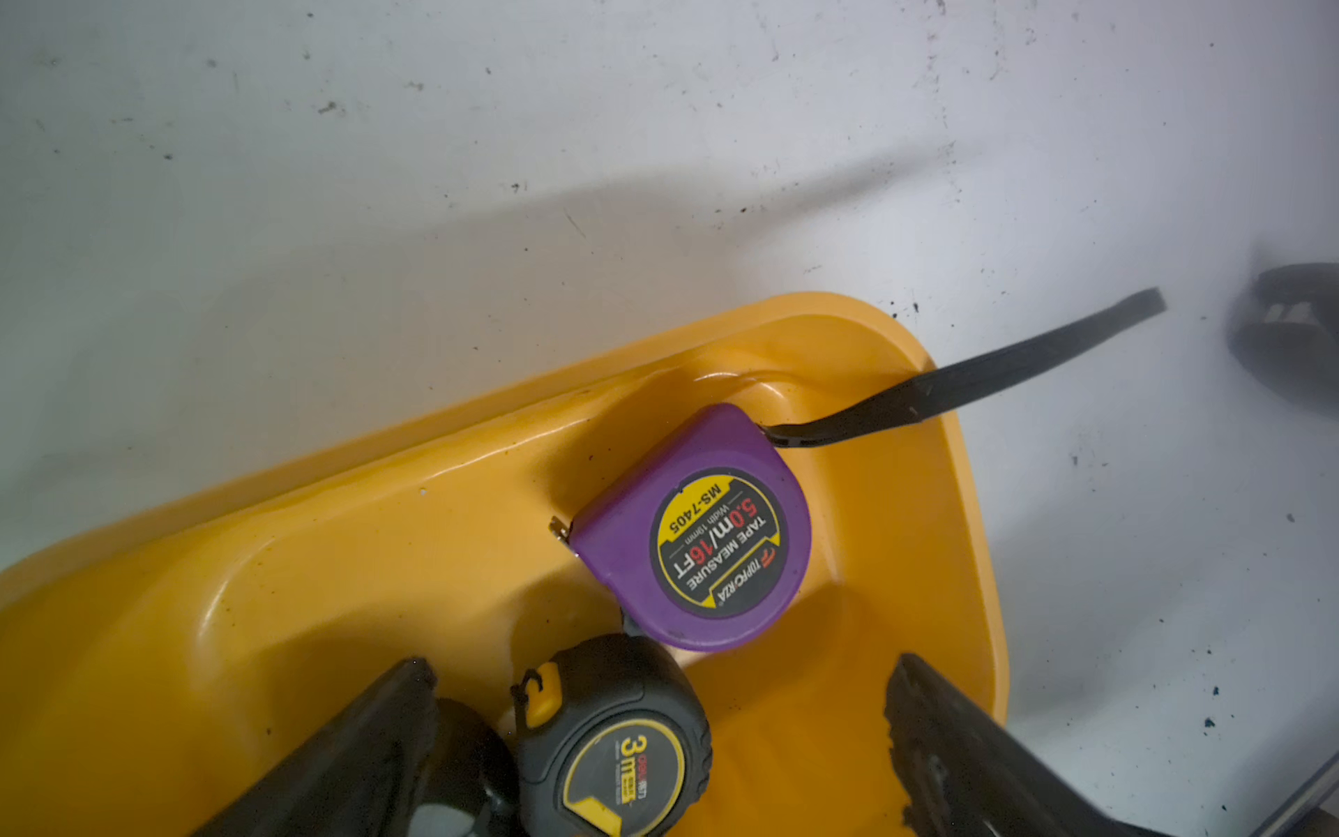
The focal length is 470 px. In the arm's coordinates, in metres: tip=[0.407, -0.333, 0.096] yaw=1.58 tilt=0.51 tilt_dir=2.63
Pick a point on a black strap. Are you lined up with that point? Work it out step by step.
Black strap: at (941, 390)
Spot straight below the gripper: (616, 580)
Error right in the picture ≈ 0.085 m
Error up in the picture ≈ 0.055 m
Picture right, in the arm's axes = (cos(yaw), sin(yaw)) = (cos(1.58), sin(1.58)) = (-0.009, 1.000)
Picture up, in the arm's axes = (-sin(yaw), cos(yaw)) = (-1.000, -0.009)
Move = error right × picture right + error up × picture up = 0.085 × (-0.009, 1.000) + 0.055 × (-1.000, -0.009) = (-0.056, 0.085) m
Goal = tip + move = (0.407, -0.333) + (-0.056, 0.085) = (0.351, -0.248) m
Length of the move = √((-0.056)² + 0.085²) = 0.102 m
Lined up (within 0.02 m)? 0.102 ≥ 0.02, so no
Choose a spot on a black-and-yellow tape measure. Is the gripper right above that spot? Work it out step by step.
Black-and-yellow tape measure: at (611, 719)
Spot straight below the gripper: (616, 580)
Error right in the picture ≈ -0.002 m
Error up in the picture ≈ -0.037 m
Picture right, in the arm's axes = (cos(yaw), sin(yaw)) = (cos(1.58), sin(1.58)) = (-0.009, 1.000)
Picture up, in the arm's axes = (-sin(yaw), cos(yaw)) = (-1.000, -0.009)
Move = error right × picture right + error up × picture up = -0.002 × (-0.009, 1.000) + (-0.037) × (-1.000, -0.009) = (0.037, -0.002) m
Goal = tip + move = (0.407, -0.333) + (0.037, -0.002) = (0.444, -0.335) m
Length of the move = √(0.037² + (-0.002)²) = 0.037 m
Lined up (within 0.02 m)? 0.037 ≥ 0.02, so no
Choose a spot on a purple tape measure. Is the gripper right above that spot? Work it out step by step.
Purple tape measure: at (694, 536)
Spot straight below the gripper: (616, 580)
Error right in the picture ≈ 0.025 m
Error up in the picture ≈ 0.012 m
Picture right, in the arm's axes = (cos(yaw), sin(yaw)) = (cos(1.58), sin(1.58)) = (-0.009, 1.000)
Picture up, in the arm's axes = (-sin(yaw), cos(yaw)) = (-1.000, -0.009)
Move = error right × picture right + error up × picture up = 0.025 × (-0.009, 1.000) + 0.012 × (-1.000, -0.009) = (-0.012, 0.025) m
Goal = tip + move = (0.407, -0.333) + (-0.012, 0.025) = (0.395, -0.308) m
Length of the move = √((-0.012)² + 0.025²) = 0.028 m
Lined up (within 0.02 m)? 0.028 ≥ 0.02, so no
